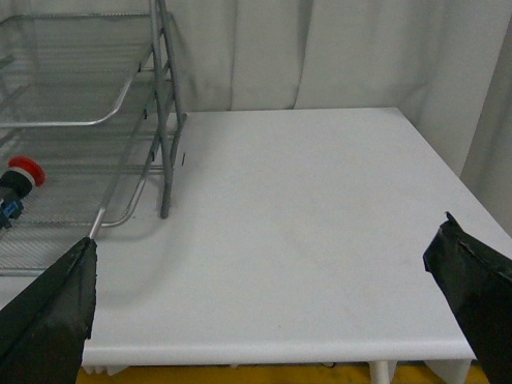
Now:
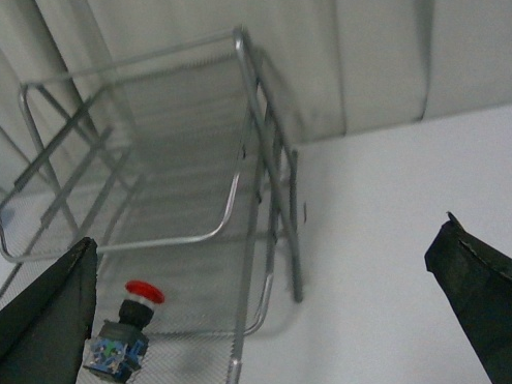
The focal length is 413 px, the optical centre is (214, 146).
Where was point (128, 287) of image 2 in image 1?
[11, 163]
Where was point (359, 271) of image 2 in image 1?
[219, 202]
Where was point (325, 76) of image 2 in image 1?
[221, 50]
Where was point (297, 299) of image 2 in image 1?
[162, 216]
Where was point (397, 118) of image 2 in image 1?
[273, 102]
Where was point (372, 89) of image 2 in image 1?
[257, 71]
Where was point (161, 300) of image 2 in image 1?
[41, 180]
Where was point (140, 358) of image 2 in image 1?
[12, 220]
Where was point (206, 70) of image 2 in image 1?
[117, 21]
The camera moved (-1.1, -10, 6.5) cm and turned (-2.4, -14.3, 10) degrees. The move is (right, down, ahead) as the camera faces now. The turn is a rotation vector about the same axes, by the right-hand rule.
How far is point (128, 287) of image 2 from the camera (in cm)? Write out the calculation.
In image 1: (11, 163)
Lens distortion: small
Corrected for the turn = (11, 163) rotated by (2.4, 14.3, -10) degrees = (131, 169)
Shift in y = 169 - 287 = -118 px
Pixels from centre = 169 - 146 = 23 px
Depth = (focal length * move down - pixels from centre * move ahead) / shift = (413 * (-10) - 23 * 6.5) / (-118) = (-4130 - 149.5) / (-118) = -4279.5 / (-118) = 36.3 cm
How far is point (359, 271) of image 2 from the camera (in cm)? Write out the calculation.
In image 1: (219, 202)
Lens distortion: small
Corrected for the turn = (219, 202) rotated by (2.4, 14.3, -10) degrees = (332, 175)
Shift in y = 175 - 271 = -96 px
Pixels from centre = 175 - 146 = 29 px
Depth = (focal length * move down - pixels from centre * move ahead) / shift = (413 * (-10) - 29 * 6.5) / (-96) = (-4130 - 188.5) / (-96) = -4318.5 / (-96) = 45.0 cm
